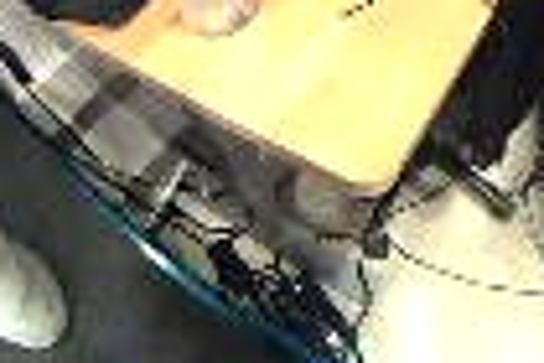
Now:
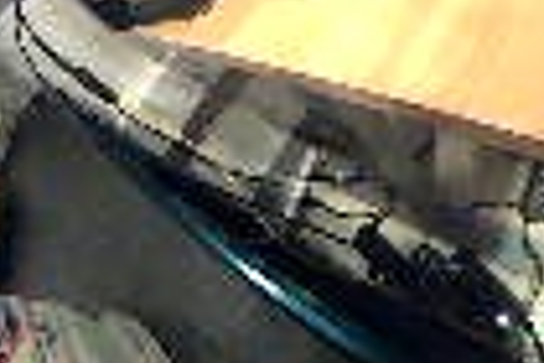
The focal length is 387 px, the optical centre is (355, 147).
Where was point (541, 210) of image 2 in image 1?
[378, 247]
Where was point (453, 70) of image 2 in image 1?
[288, 116]
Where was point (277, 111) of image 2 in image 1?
[159, 119]
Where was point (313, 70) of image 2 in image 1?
[195, 95]
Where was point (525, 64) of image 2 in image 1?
[334, 121]
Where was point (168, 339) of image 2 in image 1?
[56, 268]
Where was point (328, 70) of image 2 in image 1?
[206, 98]
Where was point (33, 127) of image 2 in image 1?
out of view
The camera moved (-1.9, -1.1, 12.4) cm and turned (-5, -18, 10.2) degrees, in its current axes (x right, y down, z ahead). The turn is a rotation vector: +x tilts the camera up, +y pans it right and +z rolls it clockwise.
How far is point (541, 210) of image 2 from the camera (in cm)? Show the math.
In image 1: (378, 247)
Lens distortion: too large to triangulate
Estimated depth ≈ 85.3 cm
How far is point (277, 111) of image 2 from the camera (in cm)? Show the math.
In image 1: (159, 119)
Lens distortion: too large to triangulate
Estimated depth ≈ 107.9 cm
